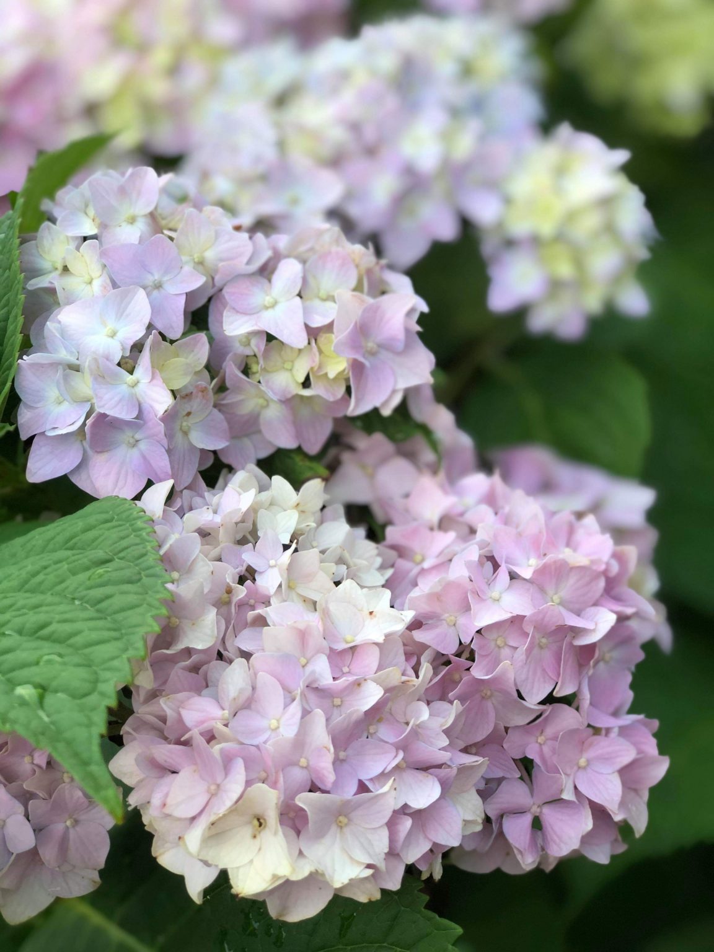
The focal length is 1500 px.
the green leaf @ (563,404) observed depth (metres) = 0.770
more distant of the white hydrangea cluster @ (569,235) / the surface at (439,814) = white hydrangea cluster @ (569,235)
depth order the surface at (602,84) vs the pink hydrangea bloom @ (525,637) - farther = surface at (602,84)
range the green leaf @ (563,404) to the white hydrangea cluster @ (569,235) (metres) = 0.100
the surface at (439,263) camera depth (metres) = 0.787
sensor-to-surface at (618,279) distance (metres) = 0.723
